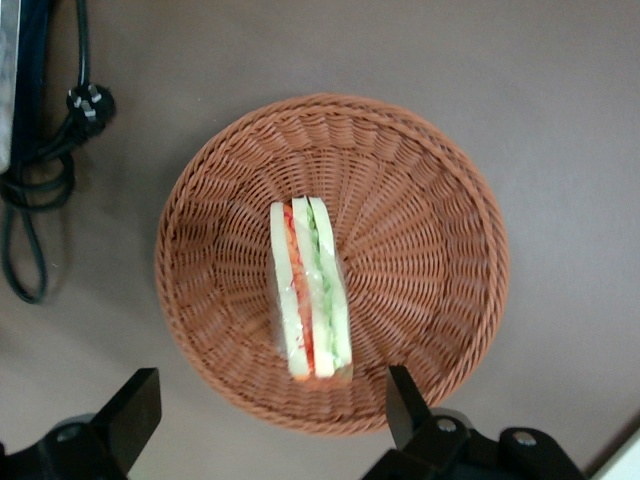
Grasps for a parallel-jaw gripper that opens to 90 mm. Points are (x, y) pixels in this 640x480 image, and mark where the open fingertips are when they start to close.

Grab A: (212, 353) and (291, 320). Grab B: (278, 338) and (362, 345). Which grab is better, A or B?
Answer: B

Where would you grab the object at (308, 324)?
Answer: [[278, 351], [365, 324]]

